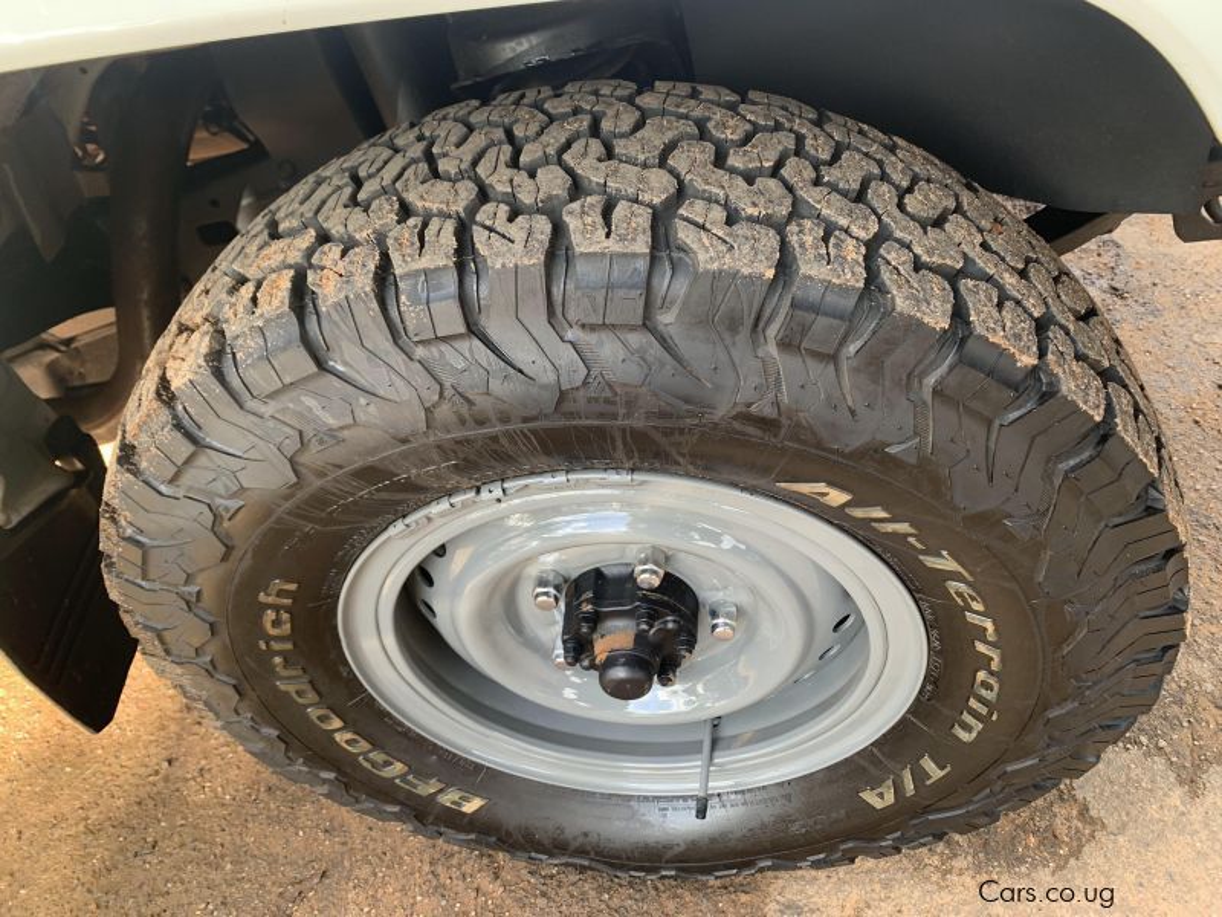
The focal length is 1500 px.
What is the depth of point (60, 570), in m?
1.294
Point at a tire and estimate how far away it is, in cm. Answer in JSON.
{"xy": [660, 372], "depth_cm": 96.1}
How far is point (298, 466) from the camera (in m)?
1.013
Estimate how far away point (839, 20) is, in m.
1.084
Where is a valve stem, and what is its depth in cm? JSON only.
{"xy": [706, 767], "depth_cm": 125.8}
